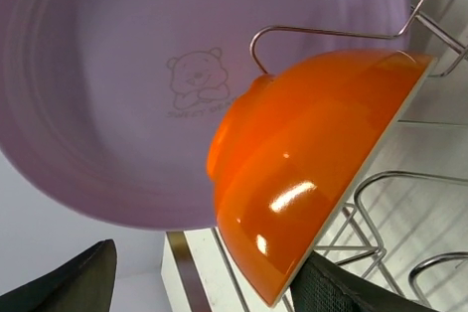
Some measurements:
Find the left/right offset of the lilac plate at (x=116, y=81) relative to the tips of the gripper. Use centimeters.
left: 3.9
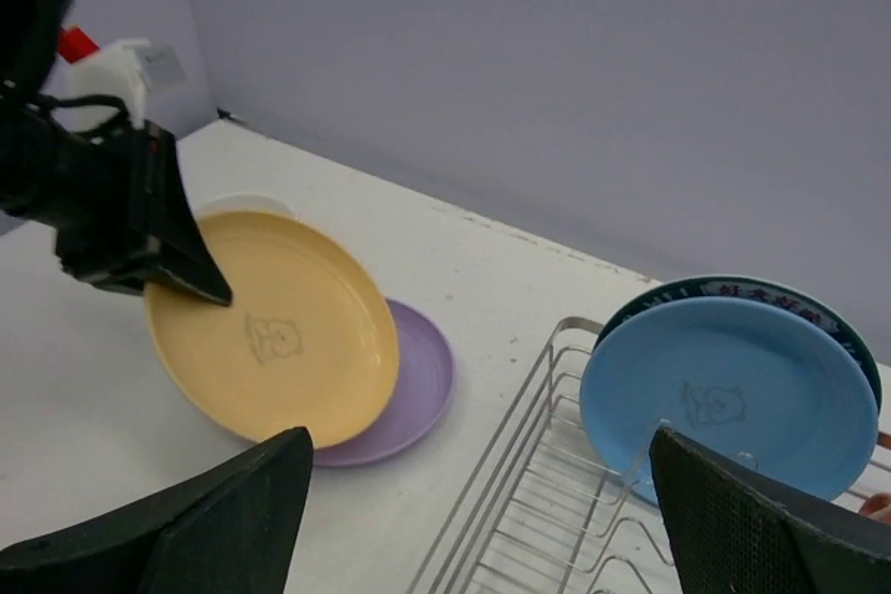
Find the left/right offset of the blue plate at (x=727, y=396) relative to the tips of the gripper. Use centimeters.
right: 17.9
